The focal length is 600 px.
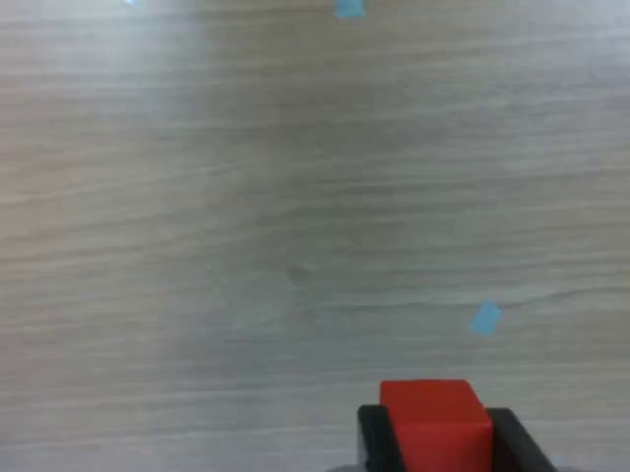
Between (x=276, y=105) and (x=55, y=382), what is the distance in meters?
0.16

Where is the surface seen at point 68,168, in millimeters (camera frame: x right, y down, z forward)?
(-103, -29, 255)

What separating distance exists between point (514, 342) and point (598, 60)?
126 mm

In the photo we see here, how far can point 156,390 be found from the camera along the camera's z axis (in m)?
0.28

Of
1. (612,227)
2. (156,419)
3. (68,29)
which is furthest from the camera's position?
(156,419)

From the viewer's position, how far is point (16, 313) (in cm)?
27.1

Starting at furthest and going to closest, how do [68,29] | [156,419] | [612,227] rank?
1. [156,419]
2. [612,227]
3. [68,29]

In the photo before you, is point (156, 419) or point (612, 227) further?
point (156, 419)

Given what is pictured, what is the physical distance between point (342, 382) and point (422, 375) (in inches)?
1.47

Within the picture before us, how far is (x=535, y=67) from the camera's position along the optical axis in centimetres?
24.7

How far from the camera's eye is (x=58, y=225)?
26.1cm

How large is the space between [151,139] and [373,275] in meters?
0.11

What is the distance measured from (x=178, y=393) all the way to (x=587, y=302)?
7.49 inches

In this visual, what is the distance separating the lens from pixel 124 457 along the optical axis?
0.947 feet

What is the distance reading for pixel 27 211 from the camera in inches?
10.23

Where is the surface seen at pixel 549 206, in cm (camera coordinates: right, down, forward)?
(10.1, -1.4, 26.1)

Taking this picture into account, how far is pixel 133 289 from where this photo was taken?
26.9 cm

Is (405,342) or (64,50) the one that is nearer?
(64,50)

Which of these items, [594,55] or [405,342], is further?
[405,342]

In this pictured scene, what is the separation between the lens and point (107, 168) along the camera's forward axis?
255 millimetres

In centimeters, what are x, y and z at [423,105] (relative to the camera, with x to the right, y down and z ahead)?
(4.5, -5.5, 25.0)

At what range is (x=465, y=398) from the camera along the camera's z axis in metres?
0.16

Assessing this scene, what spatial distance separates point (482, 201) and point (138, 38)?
158 mm
